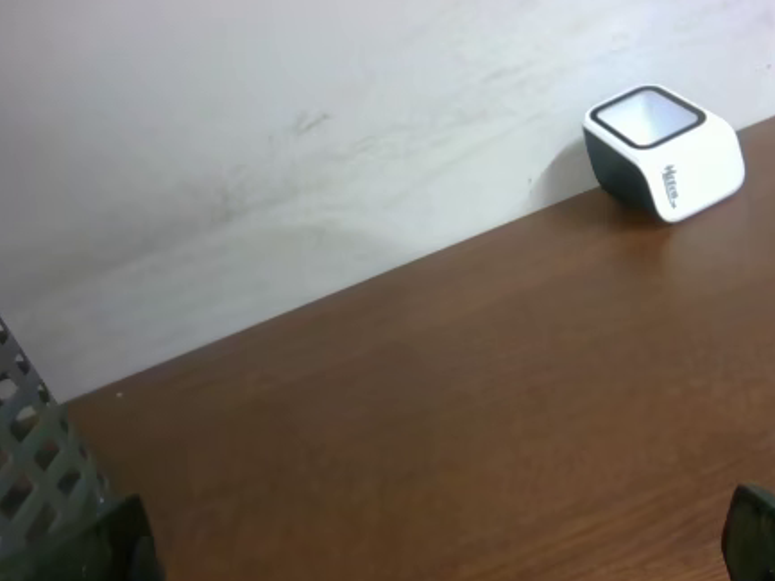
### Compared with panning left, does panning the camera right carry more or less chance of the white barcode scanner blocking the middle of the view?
More.

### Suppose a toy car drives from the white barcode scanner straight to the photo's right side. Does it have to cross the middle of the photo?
No.

